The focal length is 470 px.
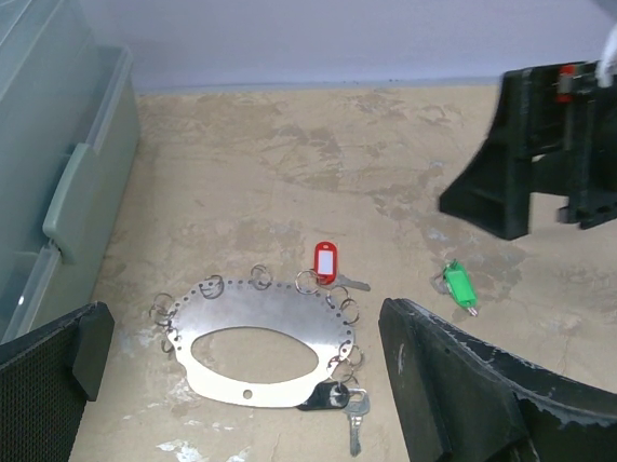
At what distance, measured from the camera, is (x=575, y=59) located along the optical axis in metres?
0.66

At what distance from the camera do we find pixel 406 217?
1.670 ft

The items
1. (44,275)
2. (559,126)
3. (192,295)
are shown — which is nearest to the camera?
(559,126)

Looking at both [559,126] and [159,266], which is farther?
[159,266]

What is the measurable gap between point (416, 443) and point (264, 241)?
377mm

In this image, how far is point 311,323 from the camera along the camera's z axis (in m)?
0.43

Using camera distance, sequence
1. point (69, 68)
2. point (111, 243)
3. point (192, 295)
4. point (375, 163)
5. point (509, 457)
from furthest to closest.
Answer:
point (375, 163)
point (111, 243)
point (192, 295)
point (69, 68)
point (509, 457)

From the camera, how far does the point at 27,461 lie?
0.09 metres

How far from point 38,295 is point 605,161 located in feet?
1.23

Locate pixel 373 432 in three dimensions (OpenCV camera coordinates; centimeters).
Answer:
(5.2, 16.5, 38.3)

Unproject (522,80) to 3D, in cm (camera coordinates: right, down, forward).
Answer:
(11.9, -8.5, 26.9)

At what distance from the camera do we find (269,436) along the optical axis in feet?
1.23

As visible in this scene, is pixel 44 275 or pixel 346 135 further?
pixel 346 135

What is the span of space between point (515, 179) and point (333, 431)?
24.0 centimetres

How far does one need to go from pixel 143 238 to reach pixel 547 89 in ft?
1.25

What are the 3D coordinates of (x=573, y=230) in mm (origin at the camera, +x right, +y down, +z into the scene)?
(278, -1, 510)

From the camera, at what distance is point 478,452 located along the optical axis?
84 mm

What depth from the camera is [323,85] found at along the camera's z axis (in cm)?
63.1

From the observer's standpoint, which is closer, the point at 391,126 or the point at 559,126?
the point at 559,126

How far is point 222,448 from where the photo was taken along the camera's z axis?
1.209ft

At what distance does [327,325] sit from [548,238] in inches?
10.04

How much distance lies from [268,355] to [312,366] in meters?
0.04

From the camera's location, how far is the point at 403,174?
545mm
